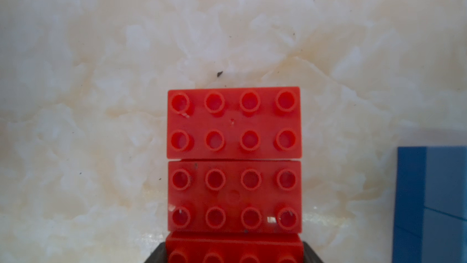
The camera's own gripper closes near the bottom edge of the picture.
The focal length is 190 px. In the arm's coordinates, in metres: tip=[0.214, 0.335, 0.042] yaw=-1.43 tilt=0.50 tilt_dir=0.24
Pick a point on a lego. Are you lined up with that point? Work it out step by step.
Lego: at (234, 122)
Where the gripper would land: (234, 257)
Error right in the image ≈ 0.000 m
Error up in the image ≈ 0.063 m
Image right, in the arm's axes = (cos(yaw), sin(yaw)) = (cos(-1.43), sin(-1.43)) = (0.140, -0.990)
Image up, in the arm's axes = (-sin(yaw), cos(yaw)) = (0.990, 0.140)
Move = error right × image right + error up × image up = 0.000 × (0.140, -0.990) + 0.063 × (0.990, 0.140) = (0.062, 0.009) m
Target = tip + move = (0.214, 0.335) + (0.062, 0.009) = (0.276, 0.344) m
Length of the move = √(0.062² + 0.009²) = 0.063 m
Lined up (within 0.02 m)? 0.063 ≥ 0.02, so no
